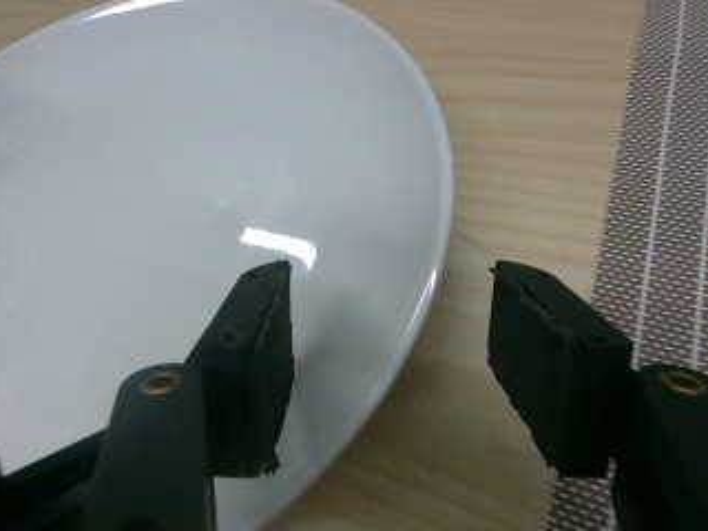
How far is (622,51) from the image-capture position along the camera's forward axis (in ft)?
0.56

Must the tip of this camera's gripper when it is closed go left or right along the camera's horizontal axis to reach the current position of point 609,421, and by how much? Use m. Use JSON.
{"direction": "right", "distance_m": 0.031}

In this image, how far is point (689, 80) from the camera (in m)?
0.16

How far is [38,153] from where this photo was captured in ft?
0.59

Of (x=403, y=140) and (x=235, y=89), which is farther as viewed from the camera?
(x=235, y=89)

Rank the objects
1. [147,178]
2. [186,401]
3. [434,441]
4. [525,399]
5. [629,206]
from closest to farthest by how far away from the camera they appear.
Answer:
[186,401] < [525,399] < [434,441] < [629,206] < [147,178]

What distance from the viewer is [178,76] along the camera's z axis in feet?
0.59

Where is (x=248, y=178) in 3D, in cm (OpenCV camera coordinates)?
(-3.5, -2.9, 16.1)

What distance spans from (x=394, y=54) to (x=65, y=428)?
0.14 metres

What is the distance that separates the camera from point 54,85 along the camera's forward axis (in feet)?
0.60

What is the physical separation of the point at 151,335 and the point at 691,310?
0.14m

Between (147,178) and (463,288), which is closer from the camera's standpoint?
(463,288)

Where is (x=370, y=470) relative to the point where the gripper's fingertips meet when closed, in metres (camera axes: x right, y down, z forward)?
(-0.004, 0.042, 0.006)

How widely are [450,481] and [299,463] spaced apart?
43 millimetres

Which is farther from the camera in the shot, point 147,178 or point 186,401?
point 147,178

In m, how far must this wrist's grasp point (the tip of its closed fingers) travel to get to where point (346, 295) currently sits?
0.01

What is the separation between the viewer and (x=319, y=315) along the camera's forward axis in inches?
4.67

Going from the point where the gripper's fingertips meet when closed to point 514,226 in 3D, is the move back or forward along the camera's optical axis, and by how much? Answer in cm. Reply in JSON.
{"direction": "forward", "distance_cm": 3.2}

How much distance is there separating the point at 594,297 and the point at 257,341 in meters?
0.10

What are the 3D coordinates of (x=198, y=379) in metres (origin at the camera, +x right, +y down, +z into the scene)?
(-0.022, 0.016, 0.067)

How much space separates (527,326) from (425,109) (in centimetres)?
6.8

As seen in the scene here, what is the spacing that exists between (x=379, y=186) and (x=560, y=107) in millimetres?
80

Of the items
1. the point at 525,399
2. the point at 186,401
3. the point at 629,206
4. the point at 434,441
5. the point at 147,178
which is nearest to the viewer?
the point at 186,401

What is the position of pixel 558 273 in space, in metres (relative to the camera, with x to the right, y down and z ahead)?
(0.057, 0.002, 0.135)

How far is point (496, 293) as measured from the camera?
93 mm

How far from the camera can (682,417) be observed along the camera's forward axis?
6.3 cm

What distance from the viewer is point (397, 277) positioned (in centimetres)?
10.7
